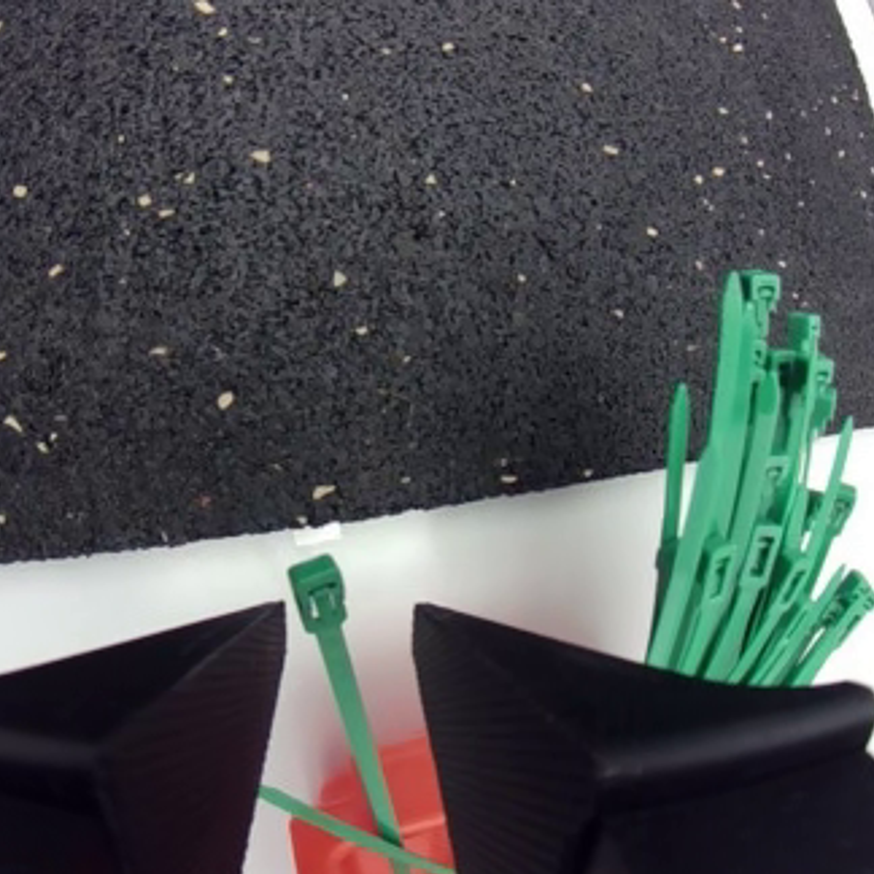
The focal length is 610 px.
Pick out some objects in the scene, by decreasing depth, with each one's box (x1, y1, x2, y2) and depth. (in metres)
1. green cable tie: [672, 537, 739, 674], 0.108 m
2. green cable tie: [653, 383, 691, 626], 0.097 m

